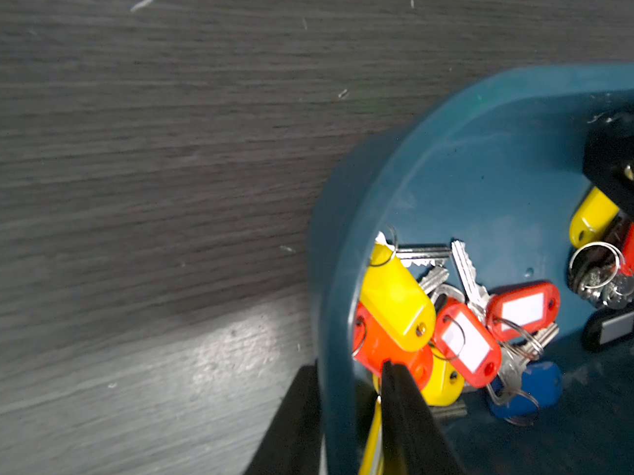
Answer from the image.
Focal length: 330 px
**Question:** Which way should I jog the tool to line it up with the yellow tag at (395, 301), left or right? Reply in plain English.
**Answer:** Aligning the TCP with the yellow tag at (395, 301) requires a shift to the right.

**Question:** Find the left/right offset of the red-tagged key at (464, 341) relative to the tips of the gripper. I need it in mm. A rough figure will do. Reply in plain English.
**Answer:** The left-right offset of the red-tagged key at (464, 341) with respect to the end effector is 49 millimetres right.

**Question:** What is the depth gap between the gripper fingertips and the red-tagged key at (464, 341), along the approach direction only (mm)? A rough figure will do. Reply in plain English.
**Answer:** The forward offset of the red-tagged key at (464, 341) from the gripper's fingertips along the approach axis is 32 millimetres.

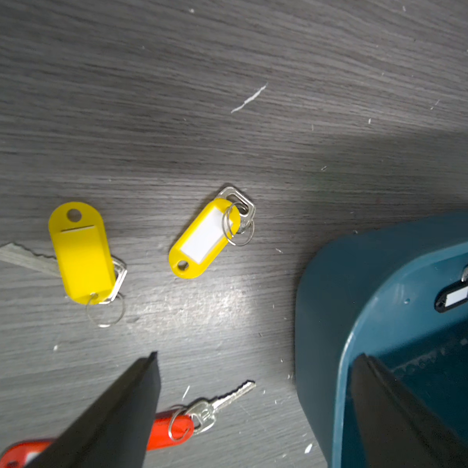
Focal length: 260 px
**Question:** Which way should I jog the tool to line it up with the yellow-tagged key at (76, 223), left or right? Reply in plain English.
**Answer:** Aligning the TCP with the yellow-tagged key at (76, 223) requires a shift to the left.

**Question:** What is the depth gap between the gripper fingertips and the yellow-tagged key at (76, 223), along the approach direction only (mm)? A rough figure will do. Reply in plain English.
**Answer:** The forward offset of the yellow-tagged key at (76, 223) from the gripper's fingertips along the approach axis is 49 millimetres.

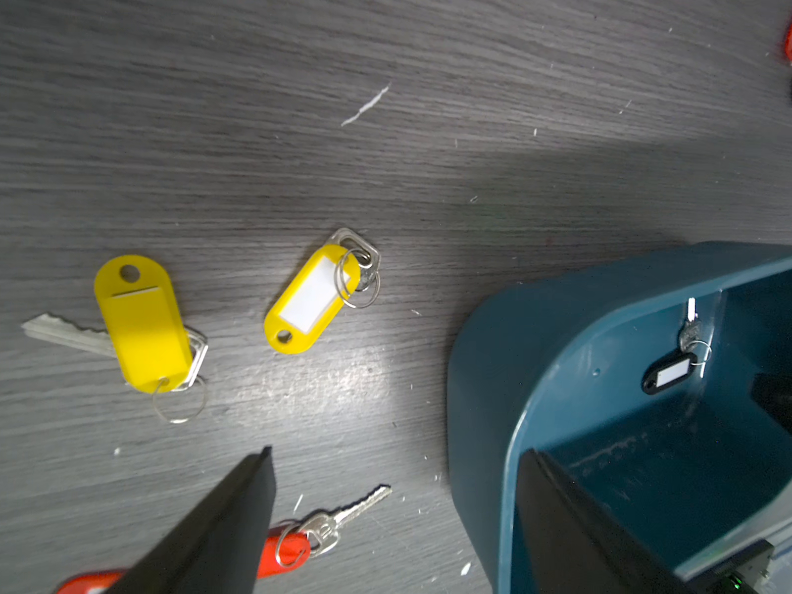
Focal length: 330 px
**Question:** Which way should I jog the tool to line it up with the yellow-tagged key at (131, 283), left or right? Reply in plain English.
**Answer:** Aligning the TCP with the yellow-tagged key at (131, 283) requires a shift to the left.

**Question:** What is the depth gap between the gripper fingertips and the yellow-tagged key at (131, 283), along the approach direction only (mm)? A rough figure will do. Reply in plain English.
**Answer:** The forward offset of the yellow-tagged key at (131, 283) from the gripper's fingertips along the approach axis is 41 millimetres.

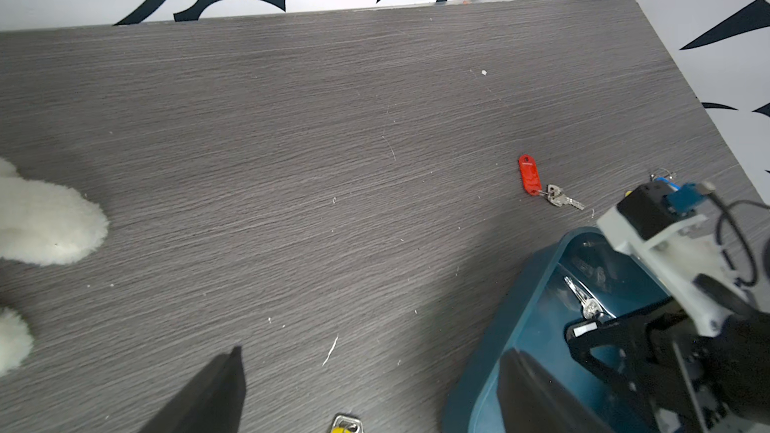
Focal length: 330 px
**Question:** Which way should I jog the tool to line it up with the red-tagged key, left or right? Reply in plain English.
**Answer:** Aligning the TCP with the red-tagged key requires a shift to the right.

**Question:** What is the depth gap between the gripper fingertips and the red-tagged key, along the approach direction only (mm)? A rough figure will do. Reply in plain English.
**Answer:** The forward offset of the red-tagged key from the gripper's fingertips along the approach axis is 313 millimetres.

